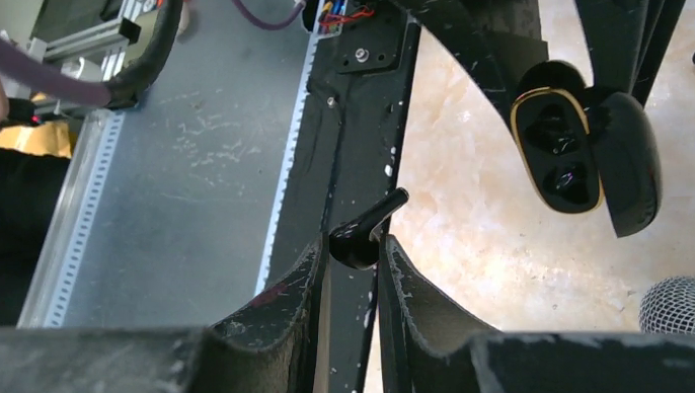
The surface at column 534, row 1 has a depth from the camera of 0.168 meters.
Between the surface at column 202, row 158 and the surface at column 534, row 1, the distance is 0.441 meters.
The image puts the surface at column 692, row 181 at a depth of 0.256 meters.
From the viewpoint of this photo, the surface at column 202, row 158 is 0.532 meters away.
